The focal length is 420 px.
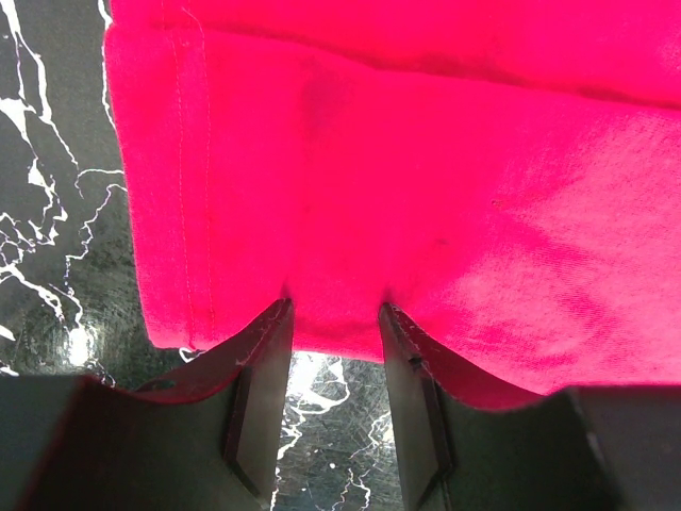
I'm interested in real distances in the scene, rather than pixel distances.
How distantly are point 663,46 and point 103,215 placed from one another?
16.8 centimetres

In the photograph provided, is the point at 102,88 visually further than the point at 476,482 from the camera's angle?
Yes

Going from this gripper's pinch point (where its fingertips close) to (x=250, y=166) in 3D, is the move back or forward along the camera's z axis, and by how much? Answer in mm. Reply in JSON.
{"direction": "back", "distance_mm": 24}

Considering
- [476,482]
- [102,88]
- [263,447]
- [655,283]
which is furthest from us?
[655,283]

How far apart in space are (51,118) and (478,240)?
5.28 inches

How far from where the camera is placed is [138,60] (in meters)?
0.11

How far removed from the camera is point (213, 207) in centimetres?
13.2

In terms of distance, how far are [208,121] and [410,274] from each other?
8.0 cm

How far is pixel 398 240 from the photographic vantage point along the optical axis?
13.6cm

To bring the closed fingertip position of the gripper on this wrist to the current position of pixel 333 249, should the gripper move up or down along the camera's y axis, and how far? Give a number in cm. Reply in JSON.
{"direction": "up", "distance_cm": 2.3}

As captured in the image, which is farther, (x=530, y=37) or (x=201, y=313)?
(x=201, y=313)

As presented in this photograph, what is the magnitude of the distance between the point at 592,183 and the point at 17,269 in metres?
0.20

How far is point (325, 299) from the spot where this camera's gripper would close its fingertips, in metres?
0.006

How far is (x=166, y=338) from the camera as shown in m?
0.16

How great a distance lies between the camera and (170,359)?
0.17m

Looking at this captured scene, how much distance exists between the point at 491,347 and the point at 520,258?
0.128ft

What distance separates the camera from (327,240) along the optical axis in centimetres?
13.7

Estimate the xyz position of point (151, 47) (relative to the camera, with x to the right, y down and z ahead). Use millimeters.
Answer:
(-50, -55, 107)

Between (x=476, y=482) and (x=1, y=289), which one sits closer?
(x=476, y=482)

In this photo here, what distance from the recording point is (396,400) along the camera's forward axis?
0.360 feet

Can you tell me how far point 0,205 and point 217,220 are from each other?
7.4 cm

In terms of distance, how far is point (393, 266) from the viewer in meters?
0.14

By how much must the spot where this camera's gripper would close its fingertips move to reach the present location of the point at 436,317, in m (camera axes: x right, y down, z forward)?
(0.036, 0.002, 0.001)

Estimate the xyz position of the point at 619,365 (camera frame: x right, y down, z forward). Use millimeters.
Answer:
(106, 41, 157)

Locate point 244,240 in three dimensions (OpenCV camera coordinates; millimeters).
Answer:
(-33, -6, 139)

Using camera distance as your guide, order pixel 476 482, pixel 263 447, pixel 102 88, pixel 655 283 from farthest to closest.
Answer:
pixel 655 283 → pixel 102 88 → pixel 263 447 → pixel 476 482

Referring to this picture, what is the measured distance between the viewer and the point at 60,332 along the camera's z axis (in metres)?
0.17
